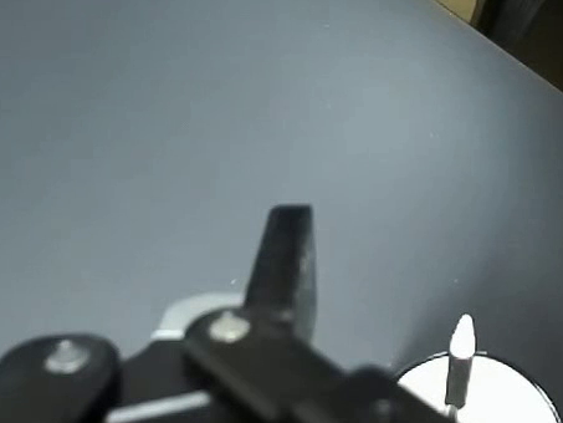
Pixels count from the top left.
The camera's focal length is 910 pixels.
Estimate the camera's range to the point at (460, 361). I need it in centimeters. -> 40.1 cm, roughly.
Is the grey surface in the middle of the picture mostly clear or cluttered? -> Mostly clear
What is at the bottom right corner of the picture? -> It is a round, bright white object with a dark rim, with a slim white-tipped piece in front of it or on it.
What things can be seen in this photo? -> A black gripper, a plain grey surface, and a round white object with a dark rim and a white-tipped piece at it.
